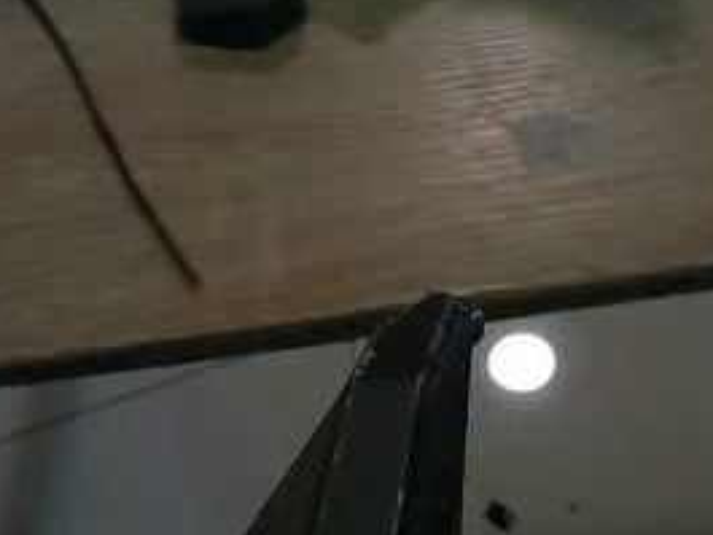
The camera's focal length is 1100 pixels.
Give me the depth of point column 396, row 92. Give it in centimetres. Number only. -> 27.4
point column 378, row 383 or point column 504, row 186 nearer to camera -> point column 378, row 383
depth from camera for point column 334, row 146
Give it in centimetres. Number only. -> 26.7
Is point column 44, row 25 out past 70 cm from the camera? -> no
